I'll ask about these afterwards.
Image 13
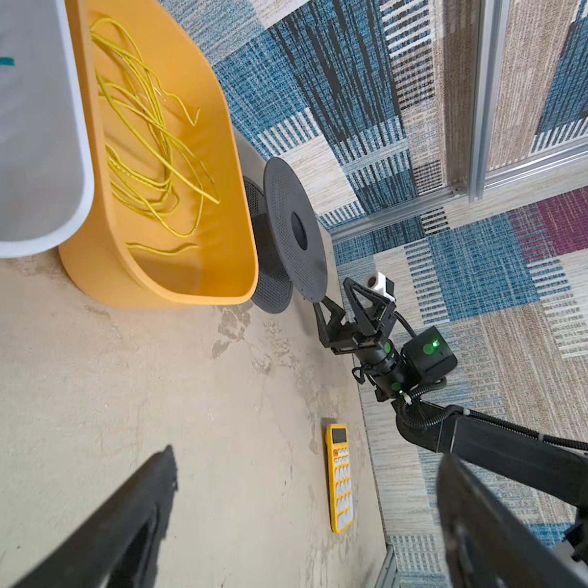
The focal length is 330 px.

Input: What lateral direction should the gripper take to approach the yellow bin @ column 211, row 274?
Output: left
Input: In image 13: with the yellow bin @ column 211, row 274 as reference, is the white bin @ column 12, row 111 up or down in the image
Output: up
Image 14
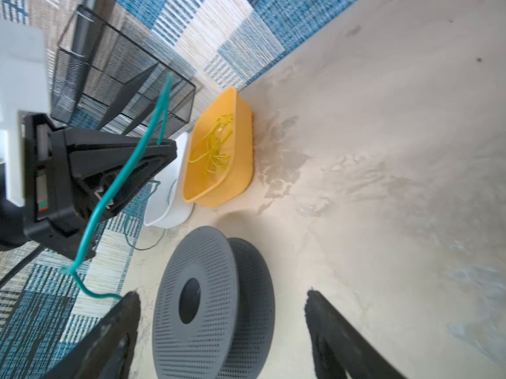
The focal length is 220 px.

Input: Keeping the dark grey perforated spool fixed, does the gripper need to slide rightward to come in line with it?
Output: no
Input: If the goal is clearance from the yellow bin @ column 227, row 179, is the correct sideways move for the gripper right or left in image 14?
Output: left
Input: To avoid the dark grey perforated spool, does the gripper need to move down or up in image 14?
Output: up
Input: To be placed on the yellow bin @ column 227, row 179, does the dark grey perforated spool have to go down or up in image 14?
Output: up
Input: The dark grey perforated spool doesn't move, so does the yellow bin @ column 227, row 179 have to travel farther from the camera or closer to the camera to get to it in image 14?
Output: closer
